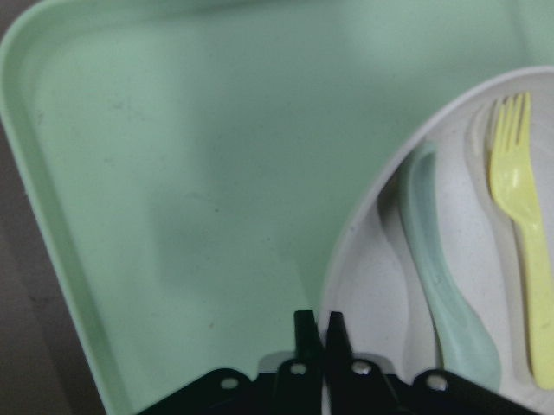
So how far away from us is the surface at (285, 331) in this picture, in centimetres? 22.3 centimetres
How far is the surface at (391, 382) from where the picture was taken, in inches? 4.2 inches
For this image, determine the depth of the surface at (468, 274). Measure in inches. 8.0 inches
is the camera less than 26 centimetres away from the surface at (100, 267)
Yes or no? yes
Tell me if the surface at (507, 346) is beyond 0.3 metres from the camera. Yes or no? no
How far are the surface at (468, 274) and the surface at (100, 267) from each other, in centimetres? 18.1 centimetres
